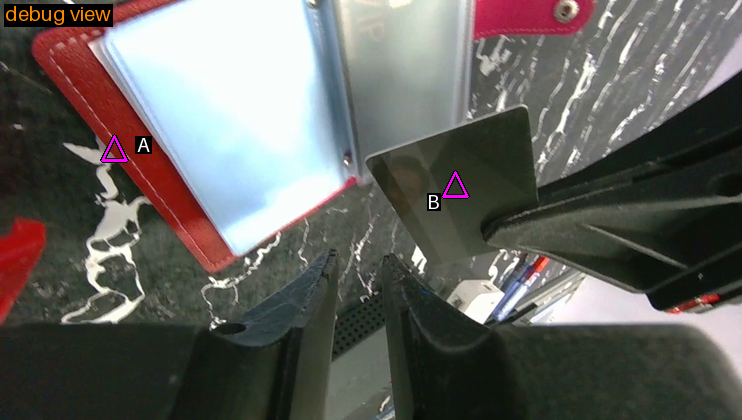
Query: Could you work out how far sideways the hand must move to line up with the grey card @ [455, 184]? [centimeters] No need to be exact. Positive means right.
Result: 4
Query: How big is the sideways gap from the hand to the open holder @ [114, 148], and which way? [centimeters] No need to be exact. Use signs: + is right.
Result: -7
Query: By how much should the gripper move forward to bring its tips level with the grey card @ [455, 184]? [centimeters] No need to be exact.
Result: 2
